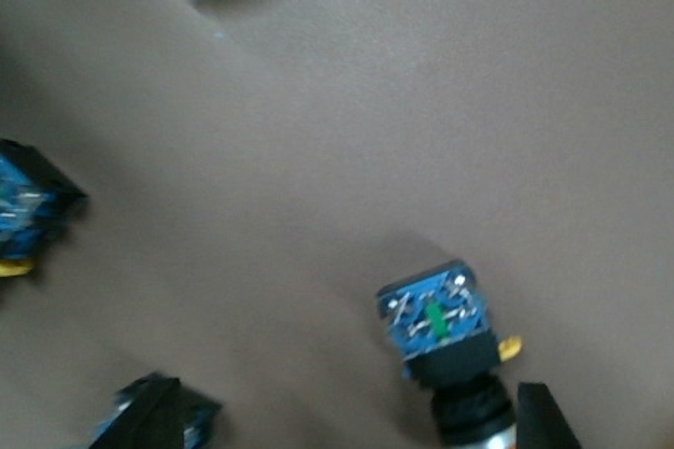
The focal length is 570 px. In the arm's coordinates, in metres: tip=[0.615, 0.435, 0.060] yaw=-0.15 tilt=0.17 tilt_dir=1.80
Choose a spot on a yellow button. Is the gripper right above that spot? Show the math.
Yellow button: at (453, 377)
Spot straight below the gripper: (374, 344)
Error right in the picture ~ 0.030 m
Error up in the picture ~ -0.005 m
Picture right, in the arm's axes = (cos(yaw), sin(yaw)) = (cos(-0.15), sin(-0.15)) = (0.989, -0.149)
Picture up, in the arm's axes = (-sin(yaw), cos(yaw)) = (0.149, 0.989)
Move = error right * picture right + error up * picture up = 0.030 * (0.989, -0.149) + (-0.005) * (0.149, 0.989) = (0.029, -0.009) m
Goal = tip + move = (0.615, 0.435) + (0.029, -0.009) = (0.644, 0.426) m
Distance to move = sqrt(0.029**2 + (-0.009)**2) = 0.030 m
Lined up (within 0.02 m)? 0.030 >= 0.02, so no
